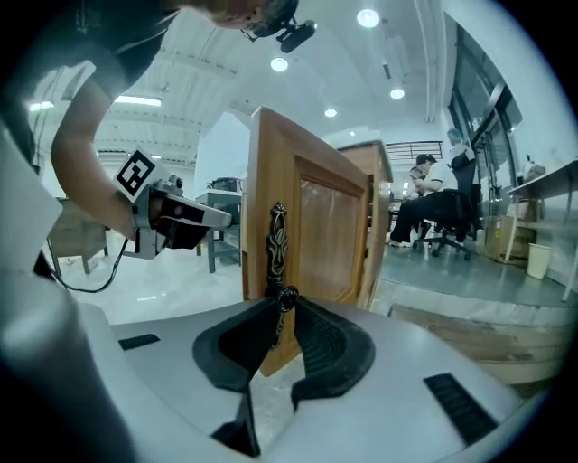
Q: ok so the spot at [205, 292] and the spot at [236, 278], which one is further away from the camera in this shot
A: the spot at [236, 278]
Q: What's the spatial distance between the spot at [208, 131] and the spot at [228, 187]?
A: 1.64 m
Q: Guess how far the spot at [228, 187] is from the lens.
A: 2.67 m
